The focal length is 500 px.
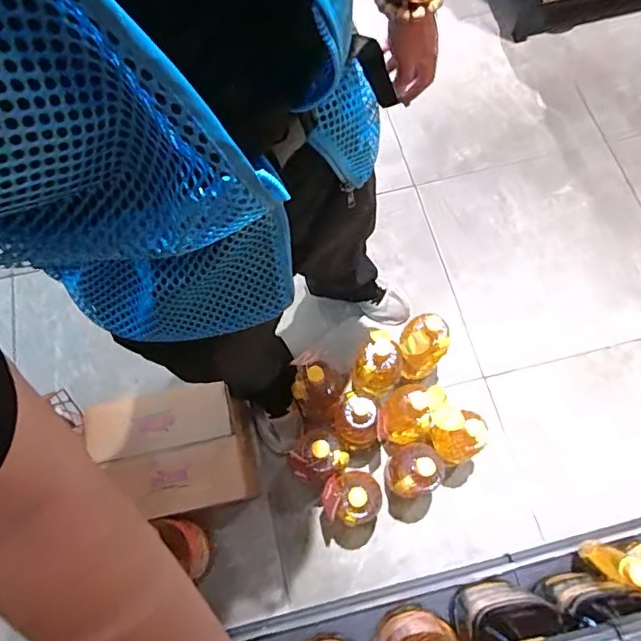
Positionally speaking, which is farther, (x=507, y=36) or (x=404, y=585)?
(x=507, y=36)

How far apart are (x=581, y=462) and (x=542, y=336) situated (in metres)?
0.336

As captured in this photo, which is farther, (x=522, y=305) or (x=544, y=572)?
(x=522, y=305)

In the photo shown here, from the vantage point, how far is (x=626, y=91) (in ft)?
5.411

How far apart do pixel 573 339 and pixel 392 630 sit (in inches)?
34.49

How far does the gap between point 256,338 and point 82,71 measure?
54.5cm

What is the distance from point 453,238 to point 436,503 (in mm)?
727

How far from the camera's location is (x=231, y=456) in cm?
108.8

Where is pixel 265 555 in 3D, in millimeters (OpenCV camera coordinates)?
(-131, 560, 1193)

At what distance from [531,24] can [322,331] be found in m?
1.265

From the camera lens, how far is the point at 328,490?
1.018 m

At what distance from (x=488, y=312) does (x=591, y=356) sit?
0.290 meters

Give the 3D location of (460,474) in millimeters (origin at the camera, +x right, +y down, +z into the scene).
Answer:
(340, 373, 1212)

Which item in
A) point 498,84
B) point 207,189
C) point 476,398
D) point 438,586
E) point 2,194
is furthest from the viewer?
point 498,84

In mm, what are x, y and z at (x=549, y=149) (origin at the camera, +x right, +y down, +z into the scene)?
(707, -527, 1542)

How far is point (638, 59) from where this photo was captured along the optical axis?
5.567ft

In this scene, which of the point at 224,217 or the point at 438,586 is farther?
the point at 438,586

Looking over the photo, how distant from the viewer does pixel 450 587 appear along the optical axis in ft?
3.316

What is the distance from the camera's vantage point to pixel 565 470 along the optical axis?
1.249 meters

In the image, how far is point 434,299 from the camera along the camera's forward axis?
1.405 meters

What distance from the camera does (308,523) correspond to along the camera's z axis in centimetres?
121.1

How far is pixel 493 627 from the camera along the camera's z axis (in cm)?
79.7

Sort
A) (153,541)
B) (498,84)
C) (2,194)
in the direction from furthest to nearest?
(498,84), (153,541), (2,194)
